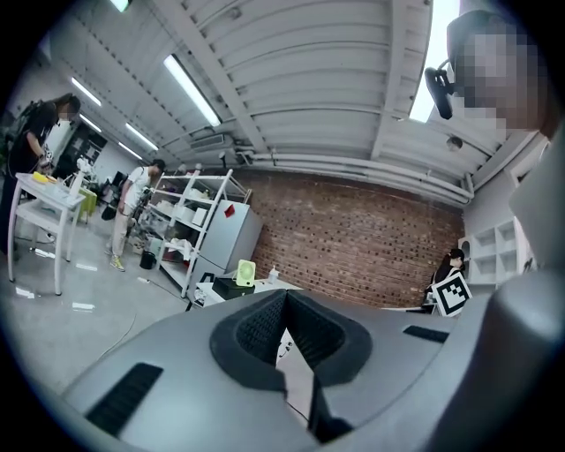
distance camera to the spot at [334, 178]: 2.14 m.
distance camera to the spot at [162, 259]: 1.91 m.
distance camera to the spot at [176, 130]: 2.20 m.
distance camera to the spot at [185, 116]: 1.89 m.
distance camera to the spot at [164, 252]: 1.93 m.
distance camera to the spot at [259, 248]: 2.10 m.
